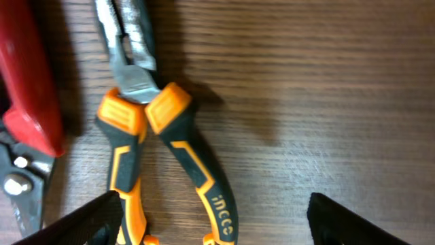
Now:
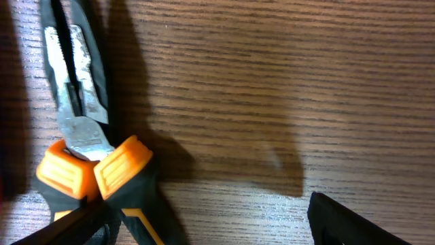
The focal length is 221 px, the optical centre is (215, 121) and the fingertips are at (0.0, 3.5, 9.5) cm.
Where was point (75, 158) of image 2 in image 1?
[128, 102]
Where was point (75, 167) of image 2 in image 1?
[128, 109]
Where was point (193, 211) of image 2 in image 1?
[220, 148]
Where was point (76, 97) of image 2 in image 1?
[127, 48]
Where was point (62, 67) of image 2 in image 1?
[110, 19]
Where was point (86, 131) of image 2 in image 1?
[136, 78]
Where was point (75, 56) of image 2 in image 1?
[123, 10]
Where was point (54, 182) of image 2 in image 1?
[113, 121]
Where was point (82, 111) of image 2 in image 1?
[130, 60]
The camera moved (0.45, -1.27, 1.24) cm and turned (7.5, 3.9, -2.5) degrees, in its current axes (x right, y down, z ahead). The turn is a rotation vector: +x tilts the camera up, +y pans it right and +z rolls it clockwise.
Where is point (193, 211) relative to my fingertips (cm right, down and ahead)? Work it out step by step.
In image 1: (220, 148)
Lens distortion: small
Corrected for the turn = (220, 148) rotated by (-7.5, -3.9, 2.5) degrees = (203, 178)
Parallax in y = 178 - 211 = -33 px
Pixels from centre = 178 - 121 = 57 px
Depth = (focal length * move down - pixels from centre * move ahead) / parallax = (221 * (-1.27) - 57 * 1.24) / (-33) = (-280.67 - 70.68) / (-33) = -351.35 / (-33) = 10.6 cm
Right of the camera = (x - centre x) * depth / focal length = (193 - 215) * 10.6 / 221 = -1.1 cm
Down from the camera = (y - centre y) * depth / focal length = (211 - 121) * 10.6 / 221 = 4.3 cm
Offset = (right, down, depth) - fingertips = (-1.1, 4.3, 10.6) - (0.0, 3.5, 9.5) = (-1.1, 0.8, 1.1) cm
Would closing now pinch that exact spot? maybe
